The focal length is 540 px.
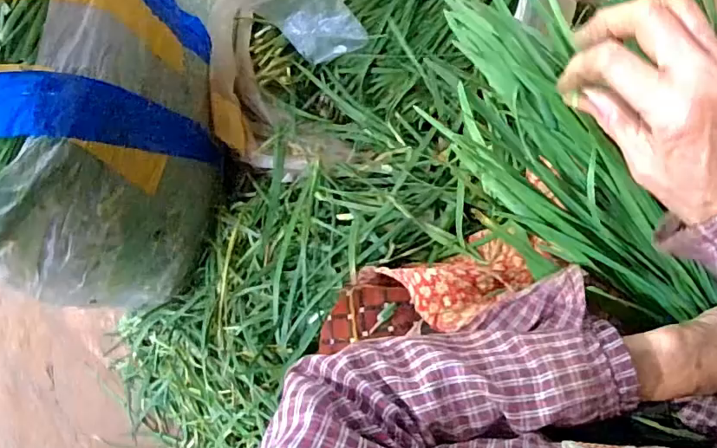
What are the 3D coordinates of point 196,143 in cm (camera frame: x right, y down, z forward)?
(-22.5, -10.0, 70.8)

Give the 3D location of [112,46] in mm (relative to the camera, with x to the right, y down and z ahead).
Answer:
(-260, -162, 483)

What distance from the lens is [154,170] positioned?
59.6 cm

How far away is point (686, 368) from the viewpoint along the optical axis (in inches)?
11.90

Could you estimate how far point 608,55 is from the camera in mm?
220

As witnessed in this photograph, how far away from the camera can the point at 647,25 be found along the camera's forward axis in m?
0.205

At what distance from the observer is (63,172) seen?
44.7 centimetres

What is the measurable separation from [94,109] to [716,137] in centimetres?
50.5

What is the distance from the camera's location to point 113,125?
501mm

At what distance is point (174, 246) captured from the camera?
699mm

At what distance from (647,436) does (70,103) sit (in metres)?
0.553

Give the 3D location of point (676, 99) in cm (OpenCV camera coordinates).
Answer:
(13.9, -5.1, 20.0)

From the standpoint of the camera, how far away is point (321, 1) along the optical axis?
0.631 meters

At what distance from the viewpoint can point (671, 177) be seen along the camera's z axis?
0.723ft

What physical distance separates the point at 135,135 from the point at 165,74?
0.356 ft
